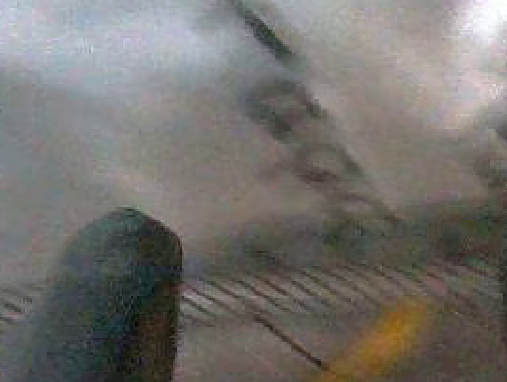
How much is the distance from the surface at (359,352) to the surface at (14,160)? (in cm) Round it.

12 cm

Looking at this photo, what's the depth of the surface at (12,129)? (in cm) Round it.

13 cm

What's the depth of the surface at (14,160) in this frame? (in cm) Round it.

14 cm

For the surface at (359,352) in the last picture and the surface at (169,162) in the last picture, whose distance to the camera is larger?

the surface at (359,352) in the last picture

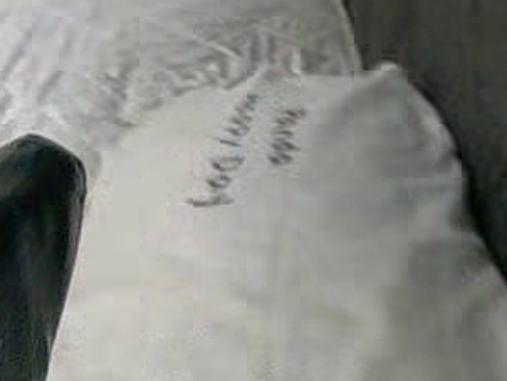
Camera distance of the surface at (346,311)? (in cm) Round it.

36 cm

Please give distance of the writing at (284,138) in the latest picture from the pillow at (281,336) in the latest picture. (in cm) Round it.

18 cm

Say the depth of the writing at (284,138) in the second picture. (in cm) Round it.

49 cm

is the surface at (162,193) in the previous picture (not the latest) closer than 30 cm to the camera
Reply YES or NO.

YES

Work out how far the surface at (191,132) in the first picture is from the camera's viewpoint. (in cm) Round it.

14 cm

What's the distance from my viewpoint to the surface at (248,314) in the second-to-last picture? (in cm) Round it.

20 cm

